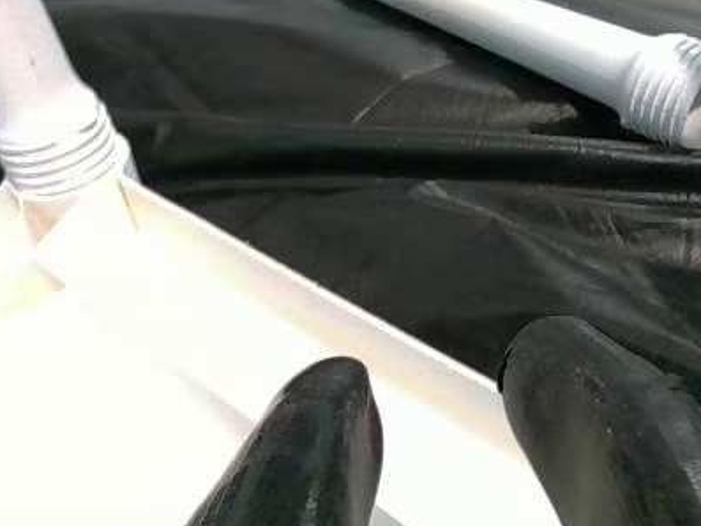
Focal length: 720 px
Prompt: Range to the spot at pixel column 189, row 239, in meters?
Response: 0.272 meters

Prompt: Estimate the distance from the camera to the spot at pixel column 182, row 39. (in meters)
Response: 0.409 meters

Prompt: distance camera the spot at pixel column 479, row 338
(in meters)
Response: 0.249 meters

Prompt: How far does the camera sit from the spot at pixel column 454, row 230, in meters?
Response: 0.294 meters

Prompt: How much distance separates the camera from the spot at pixel column 122, row 371, in meters?
Response: 0.251 meters

